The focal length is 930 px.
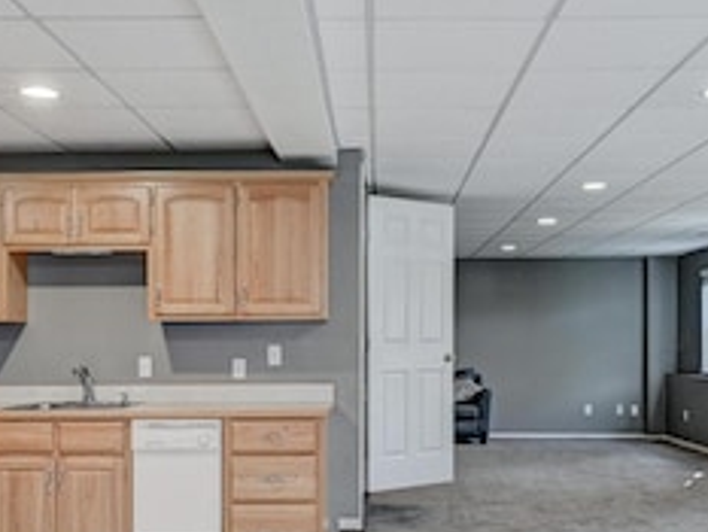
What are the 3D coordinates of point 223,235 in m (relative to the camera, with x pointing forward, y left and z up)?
(5.31, 0.74, 0.16)

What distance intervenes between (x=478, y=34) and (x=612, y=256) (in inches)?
376

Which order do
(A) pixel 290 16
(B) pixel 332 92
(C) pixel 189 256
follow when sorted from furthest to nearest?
1. (C) pixel 189 256
2. (B) pixel 332 92
3. (A) pixel 290 16

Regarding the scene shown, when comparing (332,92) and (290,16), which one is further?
(332,92)

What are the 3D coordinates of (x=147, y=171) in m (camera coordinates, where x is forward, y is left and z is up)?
(5.42, 1.18, 0.53)

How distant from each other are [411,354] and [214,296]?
2.22 metres

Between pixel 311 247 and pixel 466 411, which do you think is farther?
pixel 466 411

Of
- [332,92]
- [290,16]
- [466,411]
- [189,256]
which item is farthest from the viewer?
[466,411]

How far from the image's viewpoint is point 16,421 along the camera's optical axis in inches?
190

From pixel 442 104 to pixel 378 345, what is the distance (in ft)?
8.42

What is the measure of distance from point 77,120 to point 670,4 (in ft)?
9.62

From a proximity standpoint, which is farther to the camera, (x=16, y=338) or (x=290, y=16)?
(x=16, y=338)

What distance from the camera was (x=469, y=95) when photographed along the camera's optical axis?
4.50m

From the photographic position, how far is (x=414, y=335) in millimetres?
7109

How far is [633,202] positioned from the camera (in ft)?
25.6

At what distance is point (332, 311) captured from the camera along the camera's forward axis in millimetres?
5470

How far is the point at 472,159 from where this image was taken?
6086 mm

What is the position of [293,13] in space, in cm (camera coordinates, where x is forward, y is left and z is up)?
(308, 19, 80)

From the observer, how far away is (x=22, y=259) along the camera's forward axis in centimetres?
554

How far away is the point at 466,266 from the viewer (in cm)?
1292

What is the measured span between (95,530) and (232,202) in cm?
193

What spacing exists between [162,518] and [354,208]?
2.07 m

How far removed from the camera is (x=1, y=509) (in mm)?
4816
